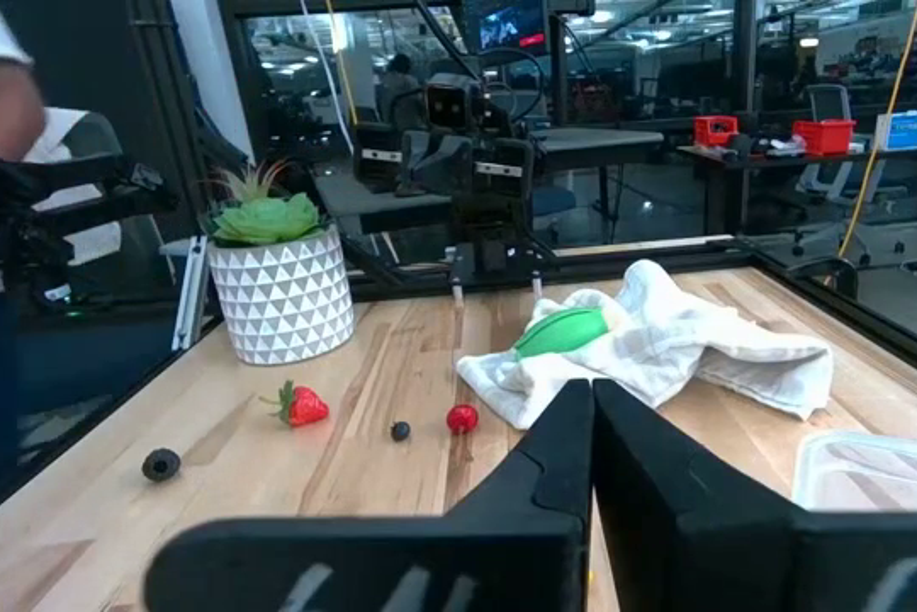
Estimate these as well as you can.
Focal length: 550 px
(1) My fingers vs the red berry at (x=462, y=417): how far apart, left to right (mm)? No need to be exact. Number only. Use signs: + is left.
Solution: +74
(2) How far does the TCP still need to travel forward to reach the level of the red berry at (x=462, y=417) (mm)? No need to be exact. Number only.
Solution: 280
(3) Based on the hand-eye camera, up or down to aim at the red berry at (x=462, y=417)?
Solution: down
